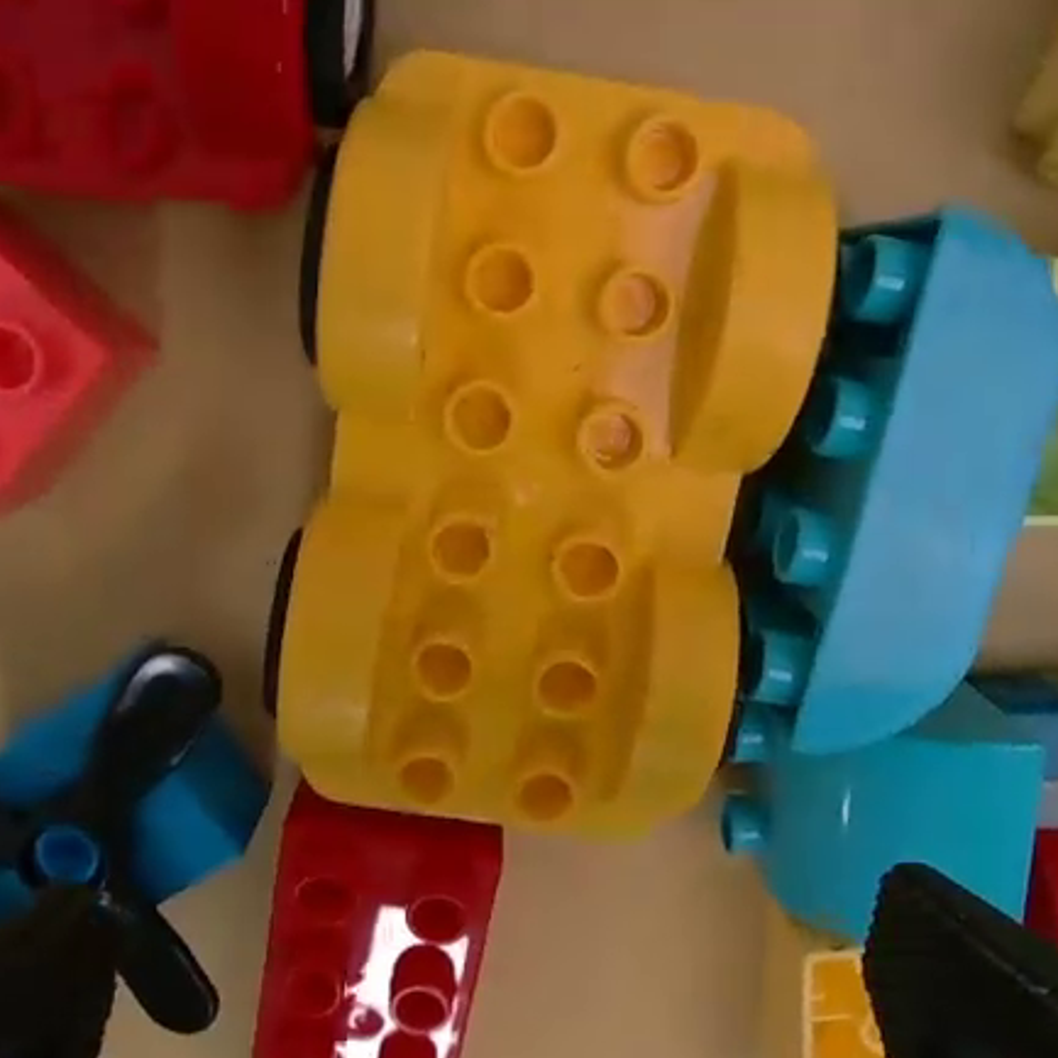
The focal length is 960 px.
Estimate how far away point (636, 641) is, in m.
0.121
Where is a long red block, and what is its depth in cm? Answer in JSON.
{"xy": [370, 988], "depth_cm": 14.5}
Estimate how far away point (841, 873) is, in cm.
13.7
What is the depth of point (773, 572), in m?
0.127
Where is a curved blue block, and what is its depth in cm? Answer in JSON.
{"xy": [941, 487], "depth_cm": 11.1}
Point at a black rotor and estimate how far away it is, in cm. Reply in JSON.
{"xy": [128, 768], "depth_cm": 13.5}
